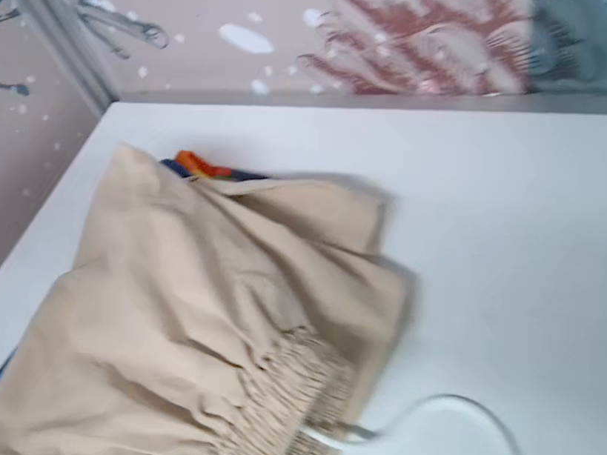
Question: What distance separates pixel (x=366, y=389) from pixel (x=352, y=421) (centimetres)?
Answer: 2.4

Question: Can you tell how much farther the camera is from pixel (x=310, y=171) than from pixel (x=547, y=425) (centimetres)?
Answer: 18.1

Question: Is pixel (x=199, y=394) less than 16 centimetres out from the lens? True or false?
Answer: False.

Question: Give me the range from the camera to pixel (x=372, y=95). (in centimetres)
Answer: 57.0

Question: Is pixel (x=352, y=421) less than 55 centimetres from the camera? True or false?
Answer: True.

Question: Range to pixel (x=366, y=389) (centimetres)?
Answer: 35.9

